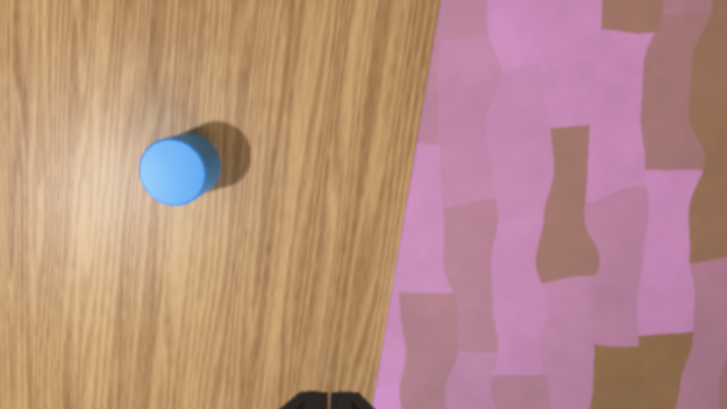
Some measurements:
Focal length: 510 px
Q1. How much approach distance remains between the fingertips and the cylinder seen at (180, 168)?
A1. approx. 18.3 cm

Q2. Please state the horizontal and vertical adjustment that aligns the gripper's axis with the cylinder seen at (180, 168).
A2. 9.7 cm to the left, then 3.3 cm up

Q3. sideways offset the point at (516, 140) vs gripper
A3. 10.6 cm to the right

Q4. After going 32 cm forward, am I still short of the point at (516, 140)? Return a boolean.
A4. false

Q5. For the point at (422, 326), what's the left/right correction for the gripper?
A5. 5.1 cm to the right

